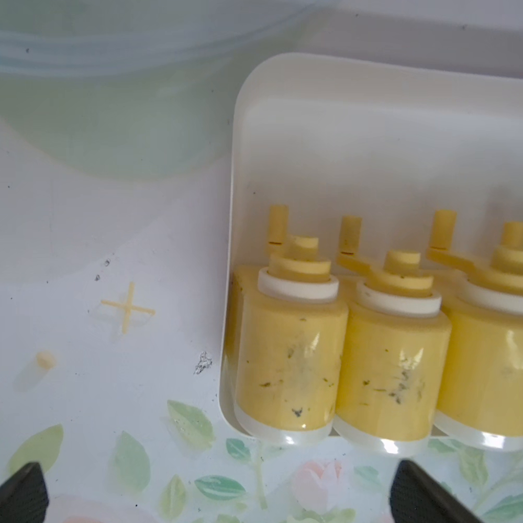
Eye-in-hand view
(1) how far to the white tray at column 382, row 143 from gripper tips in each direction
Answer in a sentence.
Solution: The fingertips will meet the white tray after a gripper-frame move of 3.7 inches to the right, 2.5 inches up and 6.2 inches forward.
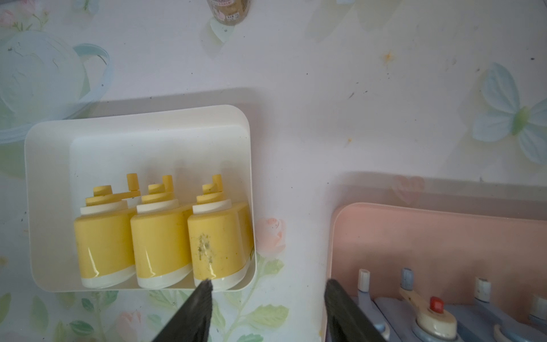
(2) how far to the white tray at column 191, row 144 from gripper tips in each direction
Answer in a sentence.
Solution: The fingertips will meet the white tray at column 191, row 144 after a gripper-frame move of 4.1 inches to the left, 0.5 inches up and 7.0 inches forward.
